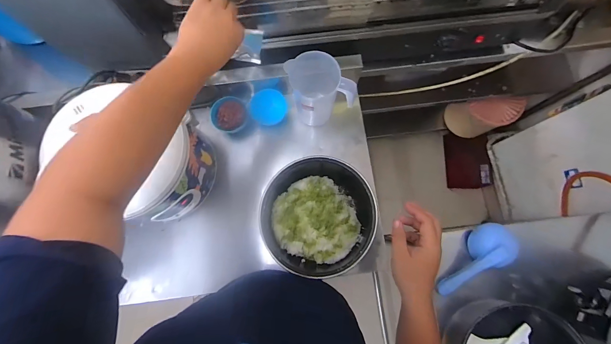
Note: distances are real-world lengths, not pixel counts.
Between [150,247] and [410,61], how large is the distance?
2.739 ft

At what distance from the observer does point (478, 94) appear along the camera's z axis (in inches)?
46.21

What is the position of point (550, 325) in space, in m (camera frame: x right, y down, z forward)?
(0.494, 0.310, 0.571)

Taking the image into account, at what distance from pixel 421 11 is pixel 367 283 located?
2.918 feet

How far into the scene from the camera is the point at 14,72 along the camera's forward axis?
31.01 inches

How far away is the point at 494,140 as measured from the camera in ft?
4.790

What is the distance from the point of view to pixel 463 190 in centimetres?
157.3

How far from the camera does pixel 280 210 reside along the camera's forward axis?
2.129 ft

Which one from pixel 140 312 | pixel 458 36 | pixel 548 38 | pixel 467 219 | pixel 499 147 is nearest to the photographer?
pixel 140 312

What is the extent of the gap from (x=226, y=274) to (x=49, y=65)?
2.567 feet

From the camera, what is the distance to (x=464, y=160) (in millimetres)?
1582

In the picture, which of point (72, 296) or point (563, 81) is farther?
point (563, 81)

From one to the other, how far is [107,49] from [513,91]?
160.9 cm

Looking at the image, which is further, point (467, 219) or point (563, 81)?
point (467, 219)

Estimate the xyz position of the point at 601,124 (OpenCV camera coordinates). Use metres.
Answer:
(0.989, -0.160, 0.945)

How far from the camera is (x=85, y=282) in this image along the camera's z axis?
246 millimetres

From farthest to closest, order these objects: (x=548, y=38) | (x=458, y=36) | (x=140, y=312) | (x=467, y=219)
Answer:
(x=467, y=219), (x=548, y=38), (x=458, y=36), (x=140, y=312)

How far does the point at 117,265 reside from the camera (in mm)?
269

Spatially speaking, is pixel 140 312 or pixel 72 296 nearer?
pixel 72 296

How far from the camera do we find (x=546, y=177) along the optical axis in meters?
1.173

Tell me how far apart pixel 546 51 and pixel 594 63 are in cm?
56.6

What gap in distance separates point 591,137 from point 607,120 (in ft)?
0.216

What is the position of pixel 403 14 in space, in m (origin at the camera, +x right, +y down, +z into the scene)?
(0.252, -0.406, 0.730)
